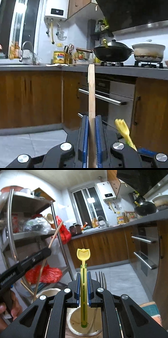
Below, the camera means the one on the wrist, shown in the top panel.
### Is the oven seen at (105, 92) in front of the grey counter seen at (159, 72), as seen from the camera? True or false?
false

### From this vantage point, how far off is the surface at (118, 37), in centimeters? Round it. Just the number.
154

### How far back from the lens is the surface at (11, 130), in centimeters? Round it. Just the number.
134

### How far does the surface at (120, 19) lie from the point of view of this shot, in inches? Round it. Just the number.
51

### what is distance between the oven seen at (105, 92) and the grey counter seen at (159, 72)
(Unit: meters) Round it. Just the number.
0.42

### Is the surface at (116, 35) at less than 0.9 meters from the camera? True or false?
false

